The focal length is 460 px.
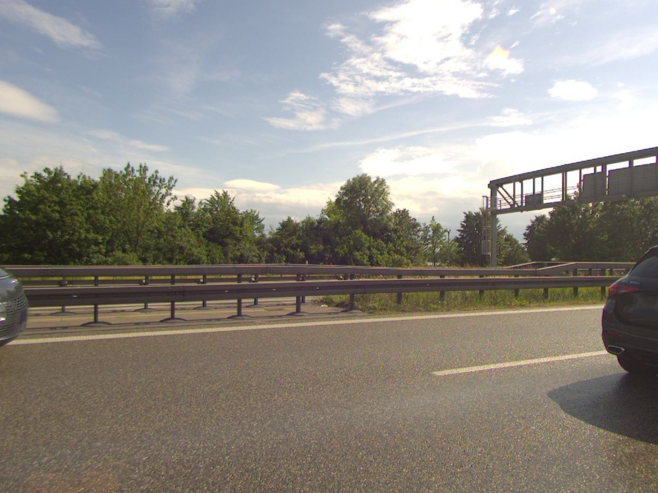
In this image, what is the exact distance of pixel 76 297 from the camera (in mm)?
8073

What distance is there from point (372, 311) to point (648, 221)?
5503 centimetres

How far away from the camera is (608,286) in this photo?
4622mm

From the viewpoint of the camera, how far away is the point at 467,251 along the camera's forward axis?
5580 cm

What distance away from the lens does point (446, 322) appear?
9049mm

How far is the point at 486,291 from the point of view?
41.7 ft

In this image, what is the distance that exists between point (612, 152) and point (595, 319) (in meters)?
32.0

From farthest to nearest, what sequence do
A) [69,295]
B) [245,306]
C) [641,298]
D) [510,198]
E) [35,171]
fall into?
[510,198] → [35,171] → [245,306] → [69,295] → [641,298]

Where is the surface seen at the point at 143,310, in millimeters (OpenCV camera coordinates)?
(-4002, 1340, 10063)

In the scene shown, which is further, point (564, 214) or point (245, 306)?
point (564, 214)

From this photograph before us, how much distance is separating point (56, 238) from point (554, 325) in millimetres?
28721

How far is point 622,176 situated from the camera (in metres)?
31.5

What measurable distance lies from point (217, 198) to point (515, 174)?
1156 inches

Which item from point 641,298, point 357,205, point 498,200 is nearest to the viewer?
point 641,298

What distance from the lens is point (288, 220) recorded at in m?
38.8

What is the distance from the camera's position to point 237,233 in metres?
37.3

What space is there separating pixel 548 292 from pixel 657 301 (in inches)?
396

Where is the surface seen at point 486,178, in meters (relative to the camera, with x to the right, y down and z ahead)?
(14.09, -5.84, 41.42)

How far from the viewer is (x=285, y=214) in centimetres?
4020

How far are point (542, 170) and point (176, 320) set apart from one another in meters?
35.5

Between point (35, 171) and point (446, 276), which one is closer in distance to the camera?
point (446, 276)

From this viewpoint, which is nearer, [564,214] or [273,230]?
[273,230]

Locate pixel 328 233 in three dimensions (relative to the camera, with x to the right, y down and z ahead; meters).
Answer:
(-0.10, -1.03, 39.12)
